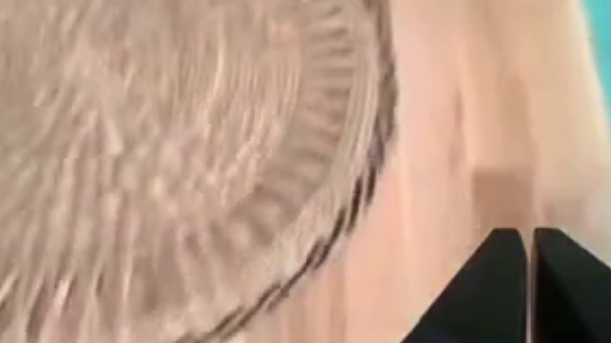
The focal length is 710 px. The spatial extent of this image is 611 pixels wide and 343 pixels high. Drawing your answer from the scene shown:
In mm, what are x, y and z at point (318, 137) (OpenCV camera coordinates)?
(10, -21, 438)

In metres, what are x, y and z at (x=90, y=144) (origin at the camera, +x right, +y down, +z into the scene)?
(-0.120, -0.017, 0.439)

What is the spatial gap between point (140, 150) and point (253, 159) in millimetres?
65

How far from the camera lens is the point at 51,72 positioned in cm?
46.2

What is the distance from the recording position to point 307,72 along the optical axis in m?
0.46

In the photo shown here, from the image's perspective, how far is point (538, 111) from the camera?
45.0cm

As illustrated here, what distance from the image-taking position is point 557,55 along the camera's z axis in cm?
47.1

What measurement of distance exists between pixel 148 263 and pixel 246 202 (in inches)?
2.38

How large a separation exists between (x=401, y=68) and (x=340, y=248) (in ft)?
0.44

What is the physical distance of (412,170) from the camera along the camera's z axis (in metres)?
0.43

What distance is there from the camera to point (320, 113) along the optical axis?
0.45 meters

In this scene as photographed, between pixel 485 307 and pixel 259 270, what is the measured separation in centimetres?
33.1

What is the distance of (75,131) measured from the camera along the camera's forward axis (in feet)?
1.45

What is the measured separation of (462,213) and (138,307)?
0.607ft

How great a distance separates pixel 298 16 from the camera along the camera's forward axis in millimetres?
479

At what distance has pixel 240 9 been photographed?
48.2 cm

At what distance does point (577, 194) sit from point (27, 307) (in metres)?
0.31

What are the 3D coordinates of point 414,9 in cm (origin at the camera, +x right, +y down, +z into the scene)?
(7.7, -11.5, 49.0)
